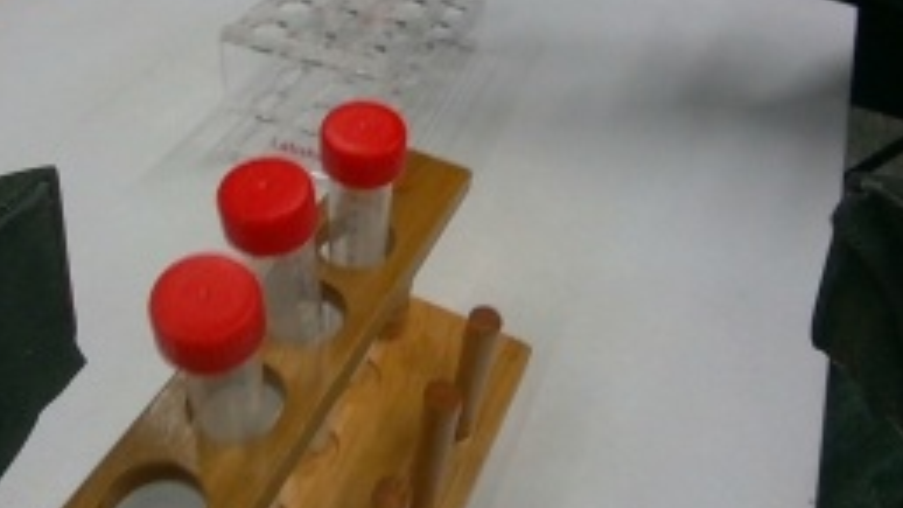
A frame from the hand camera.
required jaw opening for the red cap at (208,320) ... 2.0 cm
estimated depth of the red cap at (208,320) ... 13.5 cm
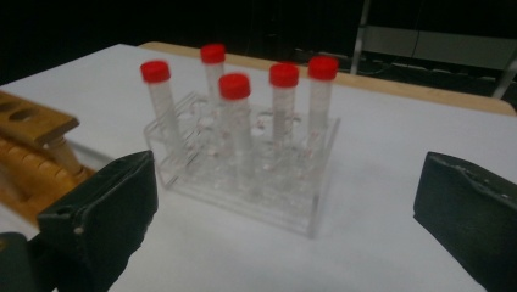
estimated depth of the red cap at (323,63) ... 18.8 cm
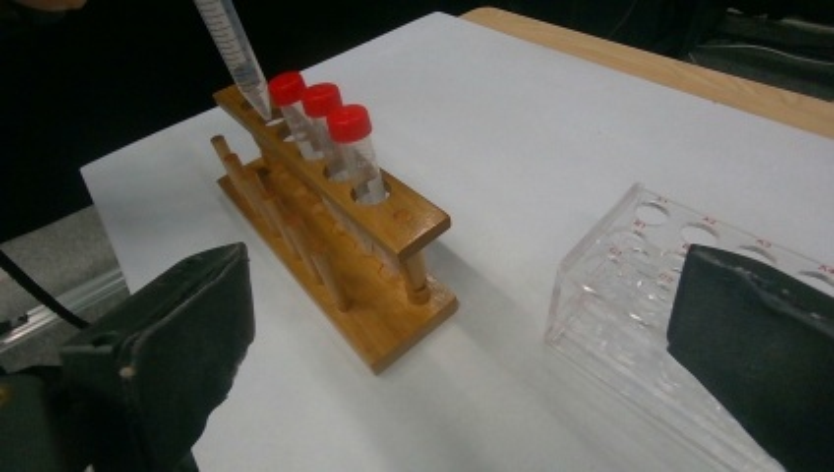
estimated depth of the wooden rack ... 30.7 cm
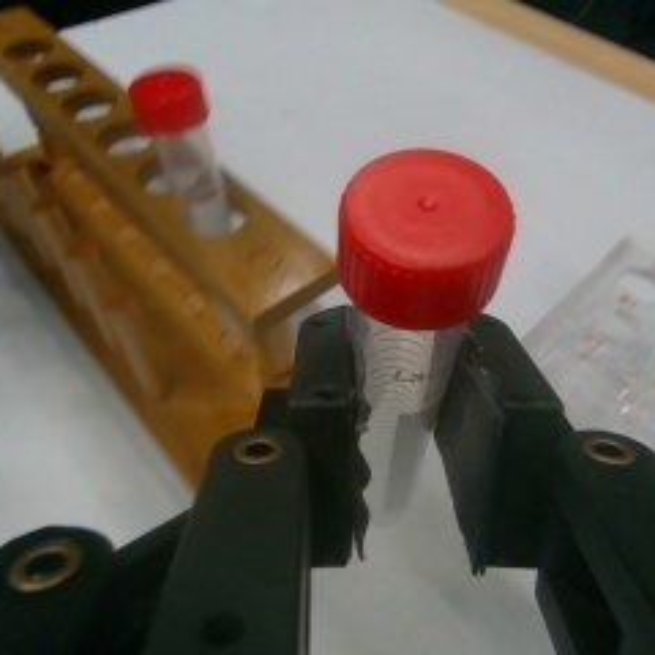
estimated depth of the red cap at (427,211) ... 5.6 cm
